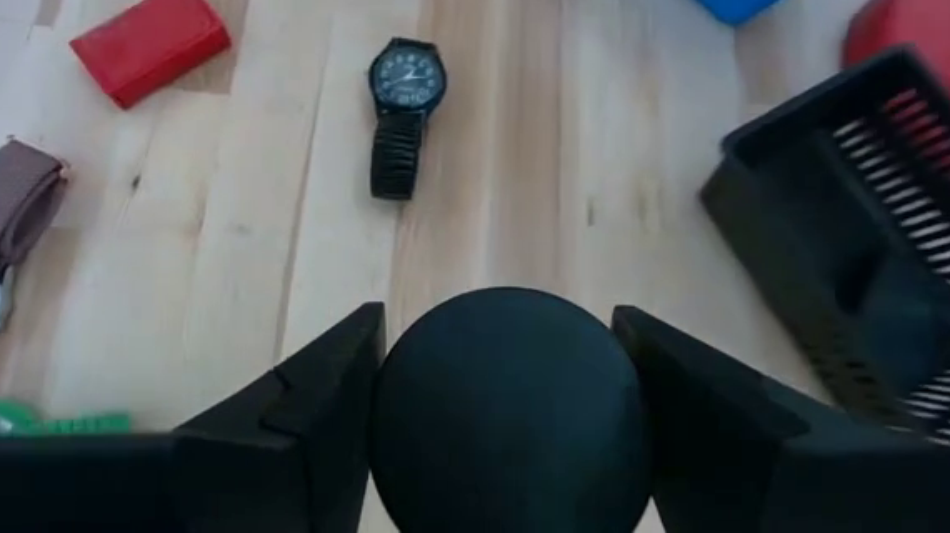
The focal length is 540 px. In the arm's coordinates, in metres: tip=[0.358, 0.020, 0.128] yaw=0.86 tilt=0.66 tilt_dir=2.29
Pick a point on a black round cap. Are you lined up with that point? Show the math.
Black round cap: pixel (509, 408)
Going straight down, the gripper lands at: (501, 328)
Offset right in the image ~ -0.005 m
Offset up in the image ~ -0.015 m
Image right, in the arm's axes = (cos(yaw), sin(yaw)) = (cos(0.86), sin(0.86)) = (0.652, 0.758)
Image up, in the arm's axes = (-sin(yaw), cos(yaw)) = (-0.758, 0.652)
Move = offset right * image right + offset up * image up = -0.005 * (0.652, 0.758) + (-0.015) * (-0.758, 0.652) = (0.008, -0.014) m
Goal = tip + move = (0.358, 0.020) + (0.008, -0.014) = (0.366, 0.006) m
Length of the move = sqrt(0.008**2 + (-0.014)**2) = 0.016 m
Lined up (within 0.02 m)? 0.016 < 0.02, so yes
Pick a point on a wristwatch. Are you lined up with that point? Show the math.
Wristwatch: pixel (402, 114)
Going straight down, the gripper lands at: (501, 328)
Offset right in the image ~ -0.020 m
Offset up in the image ~ 0.112 m
Image right, in the arm's axes = (cos(yaw), sin(yaw)) = (cos(0.86), sin(0.86)) = (0.652, 0.758)
Image up, in the arm's axes = (-sin(yaw), cos(yaw)) = (-0.758, 0.652)
Move = offset right * image right + offset up * image up = -0.020 * (0.652, 0.758) + 0.112 * (-0.758, 0.652) = (-0.098, 0.058) m
Goal = tip + move = (0.358, 0.020) + (-0.098, 0.058) = (0.260, 0.078) m
Length of the move = sqrt((-0.098)**2 + 0.058**2) = 0.114 m
Lined up (within 0.02 m)? 0.114 >= 0.02, so no
